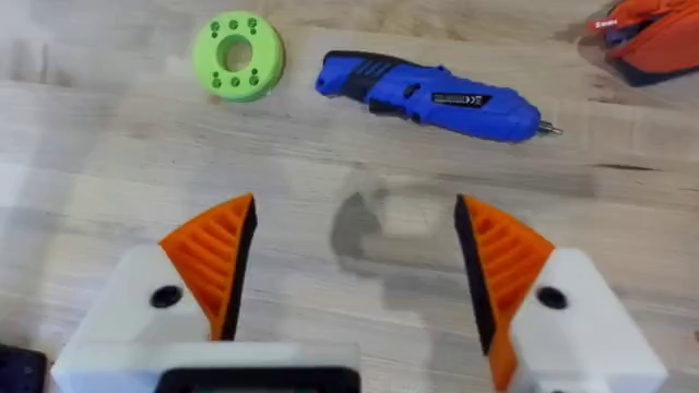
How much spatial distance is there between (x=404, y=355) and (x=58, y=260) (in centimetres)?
38.2

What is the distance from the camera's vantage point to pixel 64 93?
0.434 meters

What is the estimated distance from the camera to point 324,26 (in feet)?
1.324

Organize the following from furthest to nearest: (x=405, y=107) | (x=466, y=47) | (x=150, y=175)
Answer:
(x=150, y=175) → (x=466, y=47) → (x=405, y=107)

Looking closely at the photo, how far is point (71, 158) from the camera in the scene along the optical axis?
432 millimetres

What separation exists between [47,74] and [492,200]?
1.610 feet

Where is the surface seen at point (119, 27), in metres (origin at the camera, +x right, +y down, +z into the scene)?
(-0.253, -0.175, 0.428)

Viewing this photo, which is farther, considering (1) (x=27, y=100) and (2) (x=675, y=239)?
(1) (x=27, y=100)

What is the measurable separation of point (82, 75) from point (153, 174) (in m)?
0.136

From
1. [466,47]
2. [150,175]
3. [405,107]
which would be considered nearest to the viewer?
[405,107]

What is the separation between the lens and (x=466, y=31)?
388 mm

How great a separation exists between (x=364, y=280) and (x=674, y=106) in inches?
13.01

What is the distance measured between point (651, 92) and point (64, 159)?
0.595 metres

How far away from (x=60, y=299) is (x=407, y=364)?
0.376 m

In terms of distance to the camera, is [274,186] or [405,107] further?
[274,186]

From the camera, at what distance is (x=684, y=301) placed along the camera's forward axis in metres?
0.363

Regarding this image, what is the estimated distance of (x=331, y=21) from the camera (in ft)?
1.322

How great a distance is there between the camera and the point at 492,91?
0.349 metres

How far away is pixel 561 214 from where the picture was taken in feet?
1.234

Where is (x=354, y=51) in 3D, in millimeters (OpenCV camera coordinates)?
(0, -130, 372)

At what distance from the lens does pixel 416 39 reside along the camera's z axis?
39.3cm

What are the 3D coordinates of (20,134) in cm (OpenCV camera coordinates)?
(-36.9, -6.2, 43.9)

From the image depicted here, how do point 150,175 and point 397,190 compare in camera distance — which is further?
point 150,175
